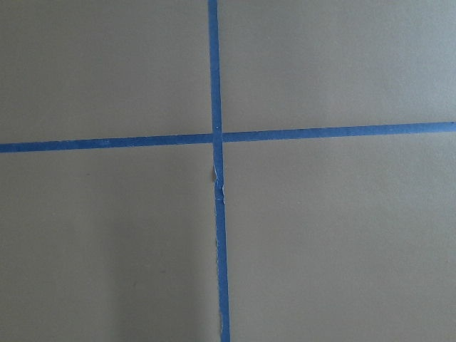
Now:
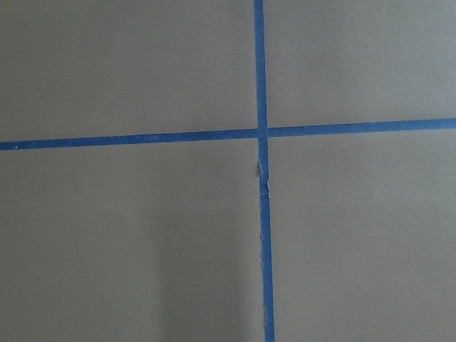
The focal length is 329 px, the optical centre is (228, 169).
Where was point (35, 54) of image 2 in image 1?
out of view
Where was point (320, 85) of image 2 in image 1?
[274, 90]
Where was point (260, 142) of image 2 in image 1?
[215, 147]
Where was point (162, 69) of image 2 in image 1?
[114, 72]
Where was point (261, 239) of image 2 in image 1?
[217, 245]
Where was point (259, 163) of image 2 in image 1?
[214, 168]
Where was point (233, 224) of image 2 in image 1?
[188, 231]
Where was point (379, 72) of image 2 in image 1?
[330, 79]
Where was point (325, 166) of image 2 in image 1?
[279, 171]
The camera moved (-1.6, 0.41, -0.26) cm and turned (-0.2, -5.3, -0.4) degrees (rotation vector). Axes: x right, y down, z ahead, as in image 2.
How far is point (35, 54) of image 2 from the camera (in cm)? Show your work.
In image 1: out of view, so can't triangulate
Depth ≈ 38.9 cm
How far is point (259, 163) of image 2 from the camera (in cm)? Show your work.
In image 1: (214, 168)
Lens distortion: small
With the camera's turn undone = (214, 168) rotated by (0.2, 5.3, 0.4) degrees = (244, 167)
Disparity in x = 244 − 259 = -15 px
Pixels from centre = 244 − 228 = 16 px
Depth = (focal length × move right − pixels from centre × move ahead) / disparity = (329 × (-1.6) − 16 × (-0.26)) / (-15) = (-526.4 − (-4.16)) / (-15) = -522.24 / (-15) = 34.8 cm
